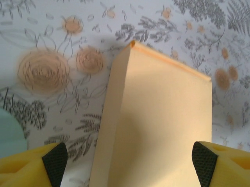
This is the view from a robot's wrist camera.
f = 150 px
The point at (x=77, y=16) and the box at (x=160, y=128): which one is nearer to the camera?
The box at (x=160, y=128), by the look of it.

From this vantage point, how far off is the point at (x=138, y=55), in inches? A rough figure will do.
It's about 5 in away.

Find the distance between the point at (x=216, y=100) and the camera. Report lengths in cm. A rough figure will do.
Maybe 23 cm.

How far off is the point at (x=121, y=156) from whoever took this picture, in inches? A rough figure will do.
Around 4 in.

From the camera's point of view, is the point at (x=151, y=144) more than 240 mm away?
No.

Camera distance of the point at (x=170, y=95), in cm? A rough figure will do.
The depth is 13 cm.

